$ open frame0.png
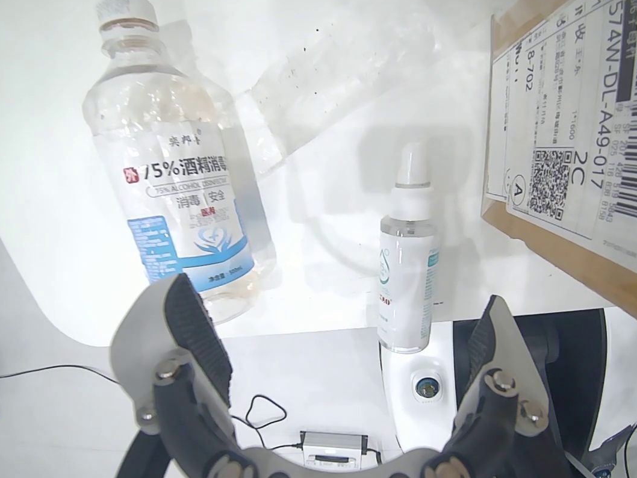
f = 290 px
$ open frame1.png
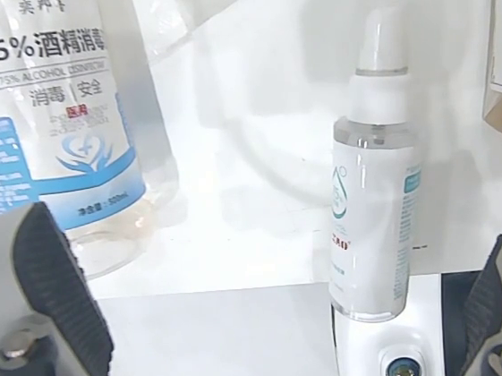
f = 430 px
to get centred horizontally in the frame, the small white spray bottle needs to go left.
